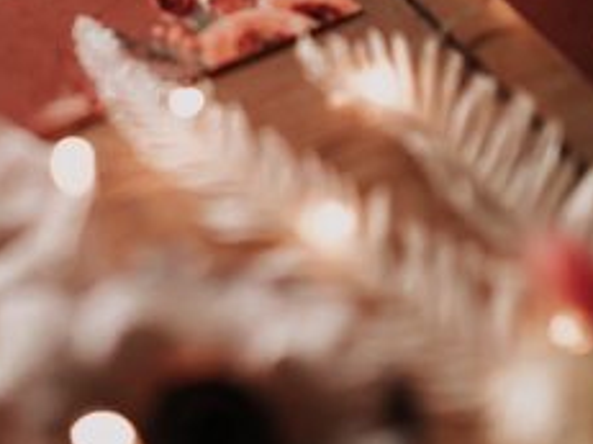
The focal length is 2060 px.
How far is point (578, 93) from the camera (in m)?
0.478
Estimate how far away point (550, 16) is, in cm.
49.2
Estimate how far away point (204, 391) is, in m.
0.416
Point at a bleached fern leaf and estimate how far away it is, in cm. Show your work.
Pixel: (317, 224)
Endpoints: (75, 44), (501, 352)
Apparent size = sqrt((501 - 75)**2 + (352 - 44)**2) = 526 px
Physical size ~ 11.4 cm
Depth = focal length * physical size / apparent size = 2060 * 11.4 / 526 = 44.6 cm
